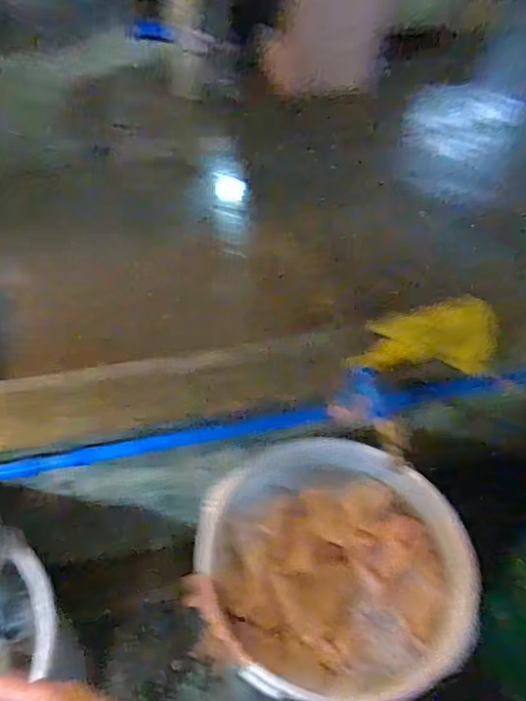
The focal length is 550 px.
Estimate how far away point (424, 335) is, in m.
0.974
